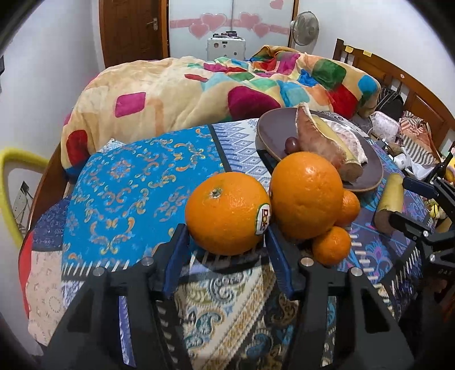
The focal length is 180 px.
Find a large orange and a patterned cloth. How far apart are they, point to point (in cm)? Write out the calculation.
Large orange: pixel (228, 210), depth: about 10.0 cm
Patterned cloth: pixel (171, 94), depth: about 40.4 cm
Offset across the image: about 29.3 cm
Depth offset = 40.4 - 10.0 = 30.4 cm
Total distance = sqrt(offset across the image^2 + depth offset^2) = sqrt(29.3^2 + 30.4^2) = 42.2 cm
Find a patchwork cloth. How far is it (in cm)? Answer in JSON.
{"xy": [239, 321], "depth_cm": 9.2}
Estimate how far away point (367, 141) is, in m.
0.217
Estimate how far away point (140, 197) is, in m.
0.163
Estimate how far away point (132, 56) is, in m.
1.635
